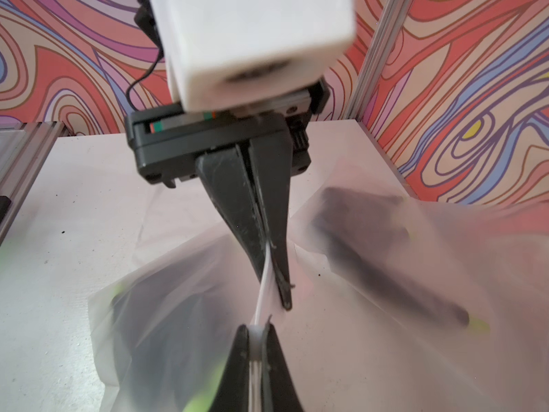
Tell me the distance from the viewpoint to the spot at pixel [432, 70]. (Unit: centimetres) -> Approximately 45.5 centimetres
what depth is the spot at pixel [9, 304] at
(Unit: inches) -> Approximately 10.8 inches
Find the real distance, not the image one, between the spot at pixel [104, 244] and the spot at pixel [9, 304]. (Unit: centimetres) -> Approximately 12.0 centimetres
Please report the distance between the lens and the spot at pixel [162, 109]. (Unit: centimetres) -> Approximately 10.8 centimetres
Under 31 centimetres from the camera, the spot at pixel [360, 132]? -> No
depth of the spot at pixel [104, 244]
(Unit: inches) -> Approximately 13.2 inches
